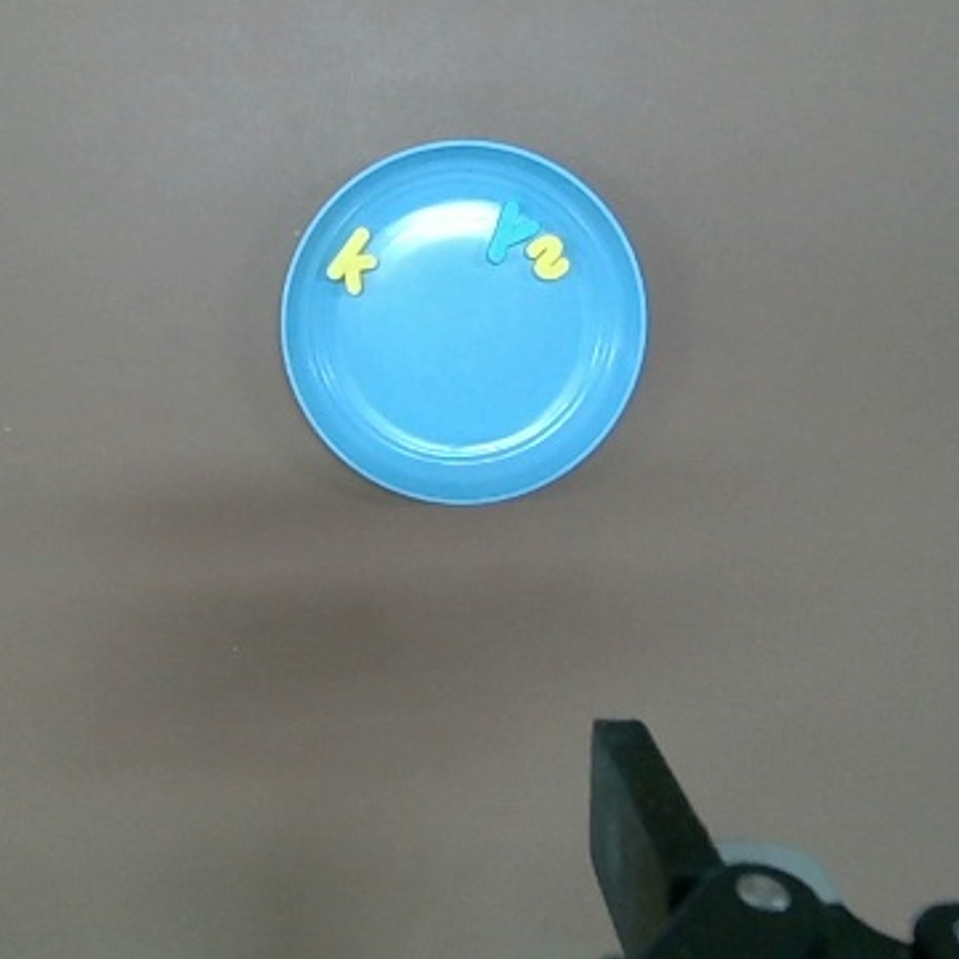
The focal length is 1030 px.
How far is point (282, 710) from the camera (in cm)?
60.2
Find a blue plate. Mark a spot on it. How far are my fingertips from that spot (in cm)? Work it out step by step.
Where the fingertips would meet: pixel (291, 743), depth ≈ 16.4 cm
Blue plate: pixel (455, 383), depth ≈ 57.4 cm
Forward = object depth - fingertip depth = 57.4 - 16.4 = 41.0 cm
Right of the fingertips ≈ 6.6 cm
Down from the fingertips ≈ -4.6 cm
Distance = √(forward² + right² + down²) = √(41.0² + 6.6² + (-4.6)²) = 41.8 cm
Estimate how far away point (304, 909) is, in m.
0.615
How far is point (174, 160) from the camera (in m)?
0.572
